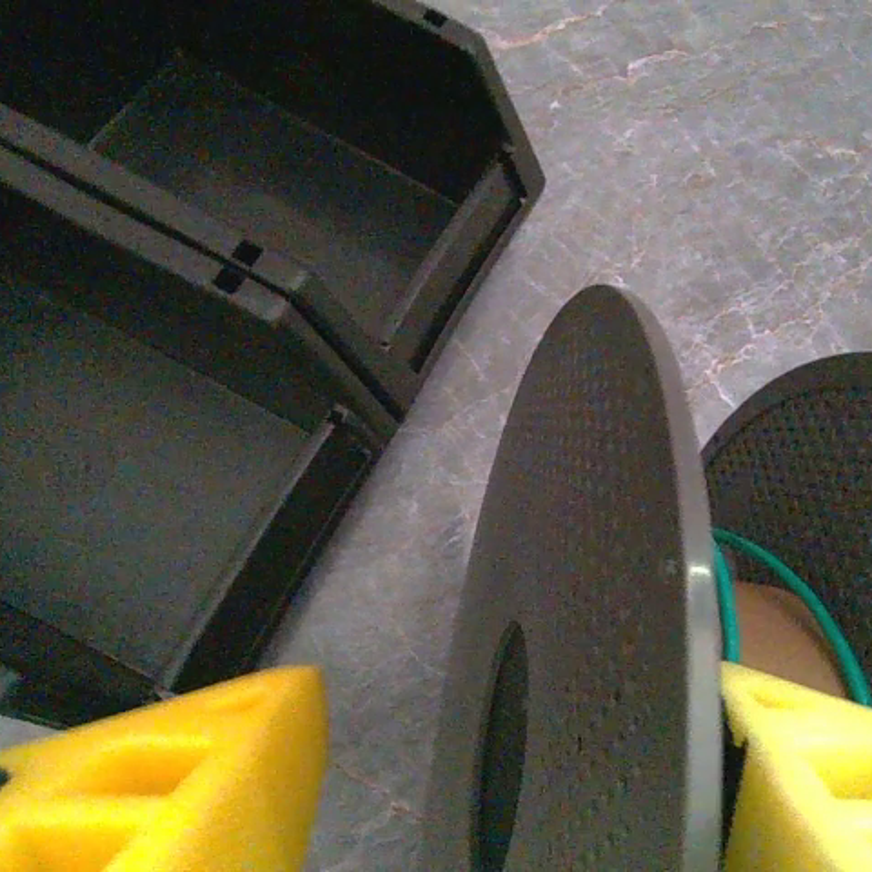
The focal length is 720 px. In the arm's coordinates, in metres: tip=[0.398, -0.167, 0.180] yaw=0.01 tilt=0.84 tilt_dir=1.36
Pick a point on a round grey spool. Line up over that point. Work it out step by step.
Round grey spool: at (598, 673)
Going straight down, the gripper lands at: (399, 704)
Offset right in the picture: about 0.011 m
Offset up in the picture: about 0.003 m
Picture right, in the arm's axes = (cos(yaw), sin(yaw)) = (cos(0.01), sin(0.01)) = (1.000, 0.010)
Picture up, in the arm's axes = (-sin(yaw), cos(yaw)) = (-0.010, 1.000)
Move = offset right * picture right + offset up * picture up = 0.011 * (1.000, 0.010) + 0.003 * (-0.010, 1.000) = (0.011, 0.003) m
Target = tip + move = (0.398, -0.167) + (0.011, 0.003) = (0.409, -0.164) m
Length of the move = sqrt(0.011^2 + 0.003^2) = 0.011 m
Lined up before moving (within 0.02 m)? 0.011 < 0.02, so yes
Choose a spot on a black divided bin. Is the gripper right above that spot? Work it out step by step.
Black divided bin: at (218, 222)
Going straight down, the gripper lands at: (399, 704)
Offset right in the picture: about -0.063 m
Offset up in the picture: about 0.128 m
Picture right, in the arm's axes = (cos(yaw), sin(yaw)) = (cos(0.01), sin(0.01)) = (1.000, 0.010)
Picture up, in the arm's axes = (-sin(yaw), cos(yaw)) = (-0.010, 1.000)
Move = offset right * picture right + offset up * picture up = -0.063 * (1.000, 0.010) + 0.128 * (-0.010, 1.000) = (-0.064, 0.127) m
Target = tip + move = (0.398, -0.167) + (-0.064, 0.127) = (0.334, -0.040) m
Length of the move = sqrt((-0.064)^2 + 0.127^2) = 0.142 m
Lined up (within 0.02 m)? 0.142 >= 0.02, so no
